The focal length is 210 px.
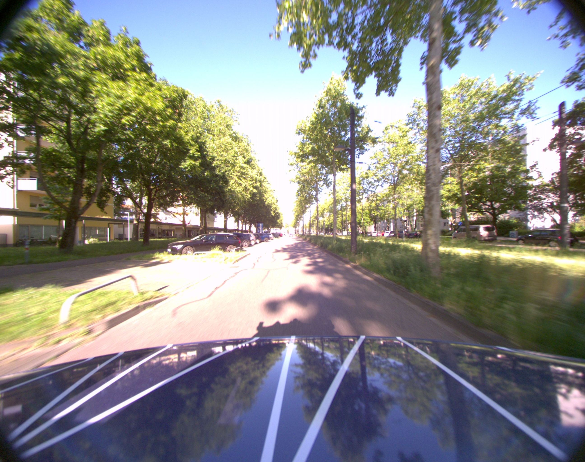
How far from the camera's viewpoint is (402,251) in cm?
964

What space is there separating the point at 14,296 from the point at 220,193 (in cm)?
1693

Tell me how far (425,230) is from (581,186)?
91.5 feet

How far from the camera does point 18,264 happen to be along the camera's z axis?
9.08m

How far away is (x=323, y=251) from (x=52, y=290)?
14.1m

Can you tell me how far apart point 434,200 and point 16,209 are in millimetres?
35970

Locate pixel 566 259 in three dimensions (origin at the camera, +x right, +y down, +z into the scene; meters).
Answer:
(12.10, 1.15, 9.11)

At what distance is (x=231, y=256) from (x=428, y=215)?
405 inches

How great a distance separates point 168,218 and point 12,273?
6923cm

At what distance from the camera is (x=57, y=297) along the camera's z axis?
4.83 meters

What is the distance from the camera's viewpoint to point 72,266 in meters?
8.81

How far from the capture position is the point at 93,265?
9.16 metres

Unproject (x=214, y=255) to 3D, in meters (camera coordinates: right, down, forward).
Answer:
(-4.52, 1.28, 11.72)

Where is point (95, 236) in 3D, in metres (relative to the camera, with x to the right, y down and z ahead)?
(-29.54, 0.42, 30.58)

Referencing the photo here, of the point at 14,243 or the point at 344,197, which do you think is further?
the point at 344,197

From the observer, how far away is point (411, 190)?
54.1 metres

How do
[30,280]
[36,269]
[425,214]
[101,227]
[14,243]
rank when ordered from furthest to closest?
[101,227] → [14,243] → [36,269] → [30,280] → [425,214]

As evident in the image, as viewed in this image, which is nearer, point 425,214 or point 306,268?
point 425,214

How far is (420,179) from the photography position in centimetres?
2698

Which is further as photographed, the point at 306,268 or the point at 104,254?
the point at 104,254

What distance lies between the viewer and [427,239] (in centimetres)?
515

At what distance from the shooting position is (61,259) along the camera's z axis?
32.4ft

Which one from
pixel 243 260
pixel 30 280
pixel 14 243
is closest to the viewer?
pixel 30 280
